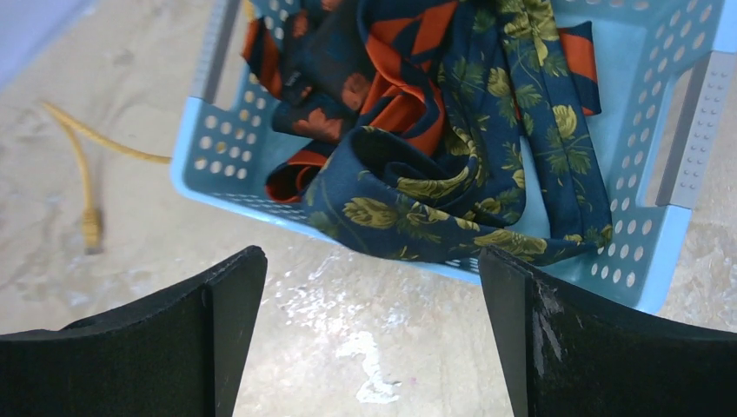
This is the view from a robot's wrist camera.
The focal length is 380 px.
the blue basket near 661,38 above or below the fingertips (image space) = above
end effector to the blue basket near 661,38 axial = 15 cm
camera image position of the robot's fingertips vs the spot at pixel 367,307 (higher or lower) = higher
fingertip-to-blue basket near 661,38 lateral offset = 18 cm right
